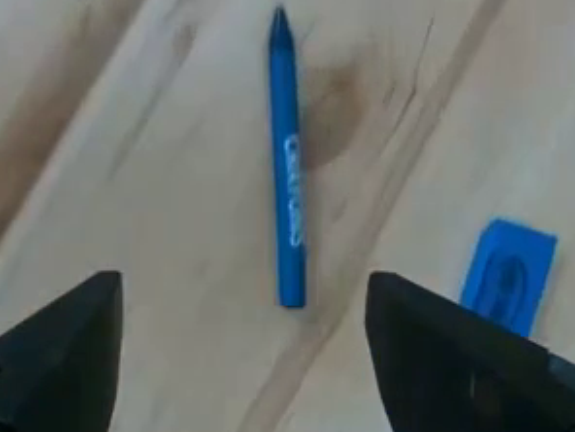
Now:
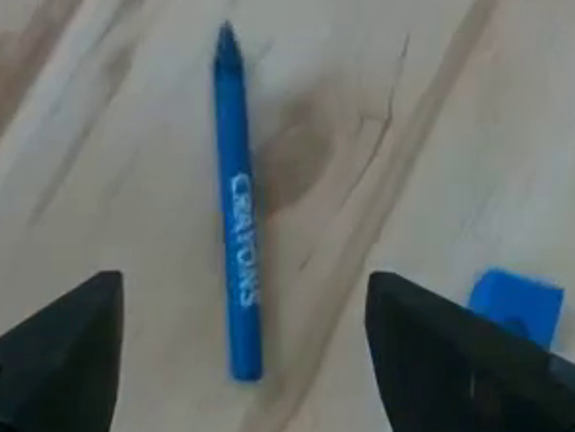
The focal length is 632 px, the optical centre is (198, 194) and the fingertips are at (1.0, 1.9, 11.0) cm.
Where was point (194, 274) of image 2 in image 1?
[249, 218]
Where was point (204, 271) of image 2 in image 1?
[258, 216]
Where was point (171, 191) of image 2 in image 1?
[231, 147]
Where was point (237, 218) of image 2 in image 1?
[290, 172]
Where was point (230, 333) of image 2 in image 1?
[278, 269]
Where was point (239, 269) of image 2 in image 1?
[290, 215]
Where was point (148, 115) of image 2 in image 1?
[212, 82]
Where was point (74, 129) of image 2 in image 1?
[149, 92]
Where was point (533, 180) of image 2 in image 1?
[534, 143]
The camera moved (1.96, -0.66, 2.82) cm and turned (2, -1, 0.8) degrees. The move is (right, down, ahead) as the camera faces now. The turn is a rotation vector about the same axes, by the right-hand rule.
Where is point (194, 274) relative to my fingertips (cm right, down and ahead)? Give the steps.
In image 1: (249, 218)
Lens distortion: small
Without the rotation = (249, 218) rotated by (-2, 1, -0.8) degrees = (261, 239)
Shift in x = 261 - 194 = 67 px
Pixels from centre = 261 - 198 = 63 px
Depth = (focal length · move right - pixels from centre · move ahead) / shift = (632 · 1.96 - 63 · 2.82) / 67 = (1238.72 - 177.66) / 67 = 1061.06 / 67 = 15.8 cm
Right of the camera = (x - centre x) · depth / focal length = (194 - 198) · 15.8 / 632 = -0.1 cm
Down from the camera = (y - centre y) · depth / focal length = (274 - 194) · 15.8 / 632 = 2.0 cm
Offset = (right, down, depth) - fingertips = (-0.1, 2.0, 15.8) - (1.0, 1.9, 11.0) = (-1.1, 0.1, 4.8) cm
If I closed now, would that point be between the fingertips? no
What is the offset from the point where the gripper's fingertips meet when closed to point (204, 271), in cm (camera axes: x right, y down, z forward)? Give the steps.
In image 1: (258, 216)
Lens distortion: small
Without the rotation = (258, 216) rotated by (-2, 1, -0.8) degrees = (270, 237)
Shift in x = 270 - 204 = 66 px
Pixels from centre = 270 - 198 = 72 px
Depth = (focal length · move right - pixels from centre · move ahead) / shift = (632 · 1.96 - 72 · 2.82) / 66 = (1238.72 - 203.04) / 66 = 1035.68 / 66 = 15.7 cm
Right of the camera = (x - centre x) · depth / focal length = (204 - 198) · 15.7 / 632 = 0.1 cm
Down from the camera = (y - centre y) · depth / focal length = (271 - 194) · 15.7 / 632 = 1.9 cm
Offset = (right, down, depth) - fingertips = (0.1, 1.9, 15.7) - (1.0, 1.9, 11.0) = (-0.9, 0.0, 4.7) cm
If I closed now, would that point be between the fingertips? no
